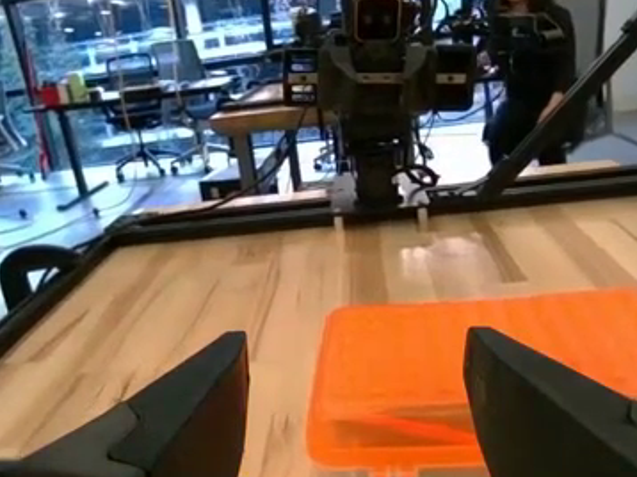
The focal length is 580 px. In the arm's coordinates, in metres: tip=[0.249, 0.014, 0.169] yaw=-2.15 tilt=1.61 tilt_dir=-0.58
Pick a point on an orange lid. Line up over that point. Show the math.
Orange lid: pixel (390, 419)
Where the gripper would land: below the picture
Gap right in the picture: about 0.015 m
Gap up in the picture: about 0.151 m
Picture right, in the arm's axes = (cos(yaw), sin(yaw)) = (cos(-2.15), sin(-2.15)) = (-0.547, -0.837)
Picture up, in the arm's axes = (-sin(yaw), cos(yaw)) = (0.837, -0.547)
Move = gap right * picture right + gap up * picture up = 0.015 * (-0.547, -0.837) + 0.151 * (0.837, -0.547) = (0.118, -0.095) m
New position = tip + move = (0.249, 0.014) + (0.118, -0.095) = (0.367, -0.081) m
Distance to move = sqrt(0.118^2 + (-0.095)^2) = 0.151 m
Lined up to begin with (within 0.02 m)? 0.151 >= 0.02, so no
